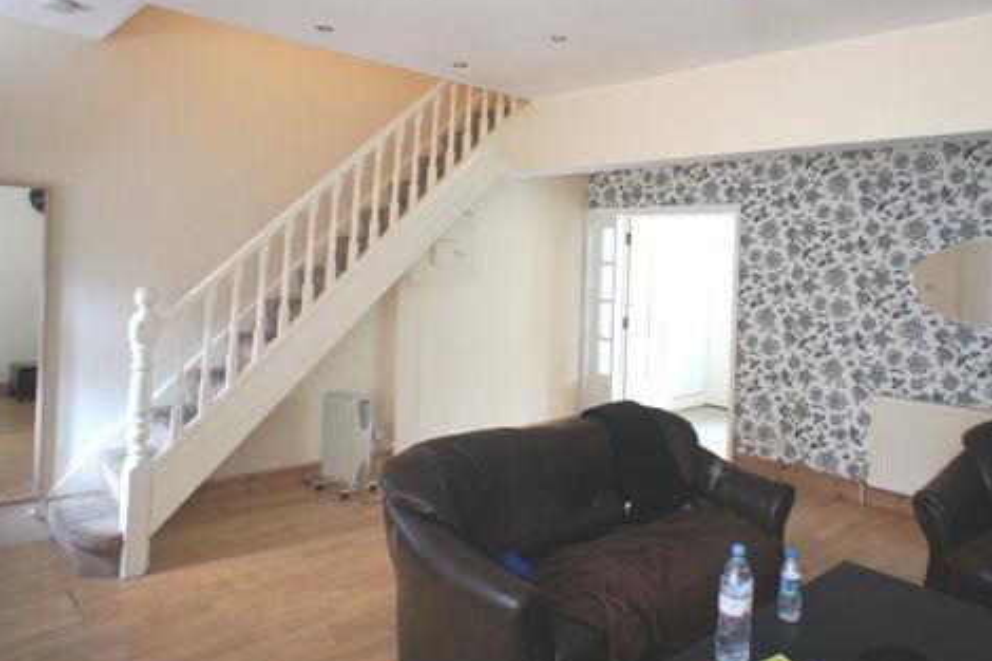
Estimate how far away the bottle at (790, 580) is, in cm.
273.0
